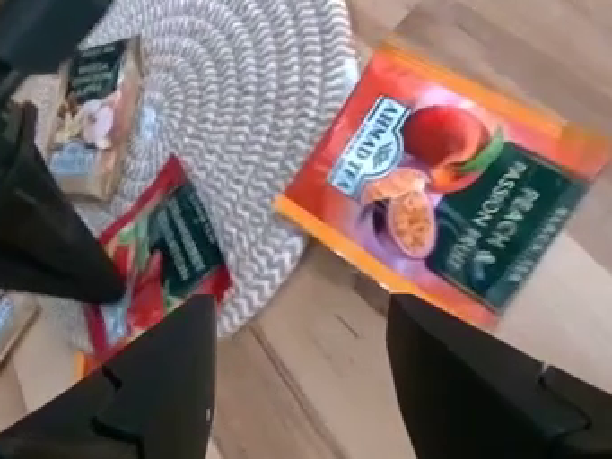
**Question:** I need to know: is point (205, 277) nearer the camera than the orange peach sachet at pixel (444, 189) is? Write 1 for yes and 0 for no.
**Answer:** 0

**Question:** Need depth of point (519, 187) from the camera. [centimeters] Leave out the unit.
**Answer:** 16.4

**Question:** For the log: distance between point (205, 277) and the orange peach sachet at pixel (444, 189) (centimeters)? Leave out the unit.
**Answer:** 9.1

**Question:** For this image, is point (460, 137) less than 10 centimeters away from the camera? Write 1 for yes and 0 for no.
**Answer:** 0

